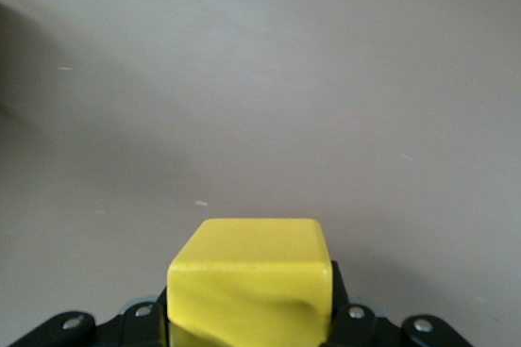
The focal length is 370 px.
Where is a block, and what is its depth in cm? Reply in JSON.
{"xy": [249, 280], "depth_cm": 11.3}
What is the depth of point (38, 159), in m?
0.357
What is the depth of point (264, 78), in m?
0.330
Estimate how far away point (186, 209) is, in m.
0.343
